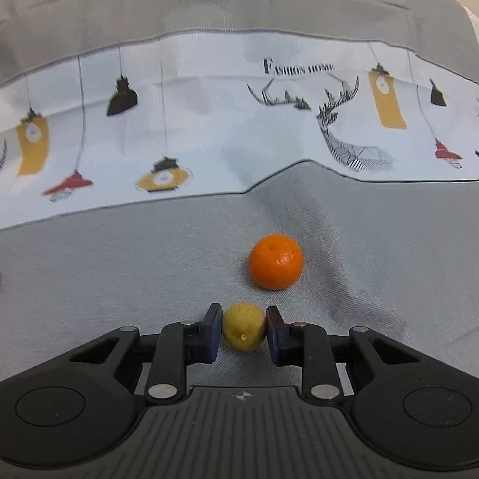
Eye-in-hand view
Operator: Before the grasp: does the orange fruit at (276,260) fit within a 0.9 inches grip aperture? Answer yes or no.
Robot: no
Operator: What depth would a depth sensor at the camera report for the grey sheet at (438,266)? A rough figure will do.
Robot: approx. 8 inches
